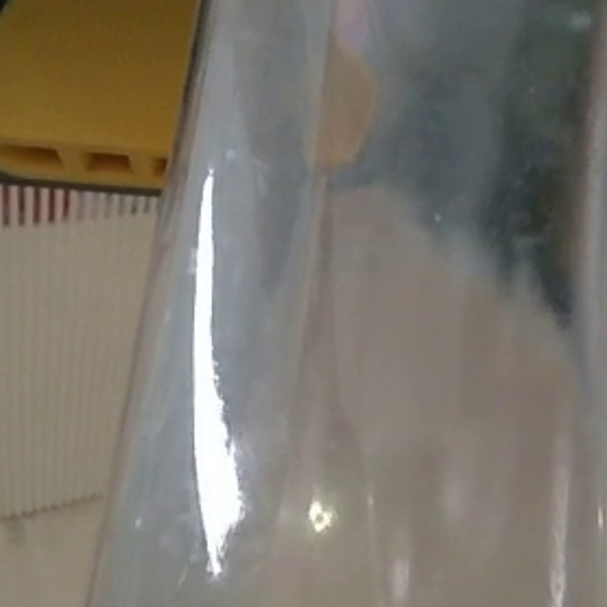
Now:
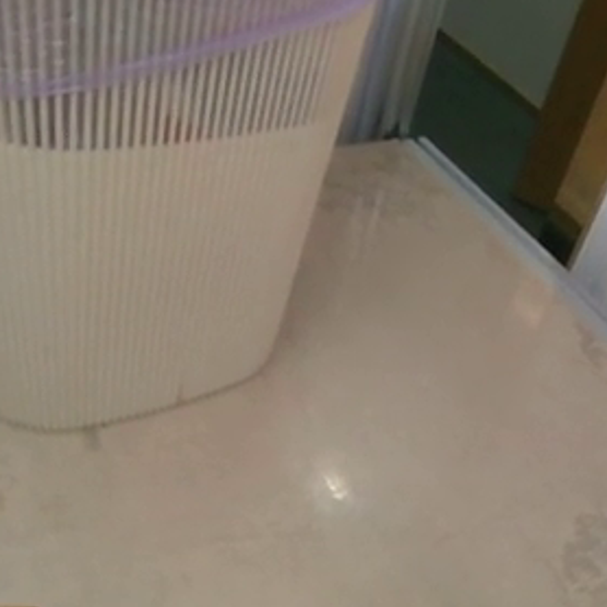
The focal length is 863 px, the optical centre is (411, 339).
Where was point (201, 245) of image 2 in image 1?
[136, 329]
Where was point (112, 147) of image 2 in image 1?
[24, 226]
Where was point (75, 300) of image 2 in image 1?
out of view
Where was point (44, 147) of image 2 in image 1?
out of view
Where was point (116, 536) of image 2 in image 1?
out of view
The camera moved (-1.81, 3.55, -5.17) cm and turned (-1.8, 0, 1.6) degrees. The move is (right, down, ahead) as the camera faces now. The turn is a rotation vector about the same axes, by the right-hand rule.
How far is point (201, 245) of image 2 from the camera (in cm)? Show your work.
In image 1: (136, 329)
Lens distortion: small
With the camera's turn undone = (136, 329) rotated by (1.8, 0, -1.6) degrees = (135, 310)
Shift in x = 135 - 201 = -66 px
Pixels from centre = 135 - 411 = -276 px
Depth = (focal length * move right - pixels from centre * move ahead) / shift = (863 * (-1.81) - (-276) * (-5.17)) / (-66) = (-1562.03 - 1426.92) / (-66) = -2988.95 / (-66) = 45.3 cm
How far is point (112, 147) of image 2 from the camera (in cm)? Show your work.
In image 1: (24, 226)
Lens distortion: small
With the camera's turn undone = (24, 226) rotated by (1.8, 0, -1.6) degrees = (19, 209)
Shift in x = 19 - 112 = -93 px
Pixels from centre = 19 - 411 = -392 px
Depth = (focal length * move right - pixels from centre * move ahead) / shift = (863 * (-1.81) - (-392) * (-5.17)) / (-93) = (-1562.03 - 2026.64) / (-93) = -3588.67 / (-93) = 38.6 cm
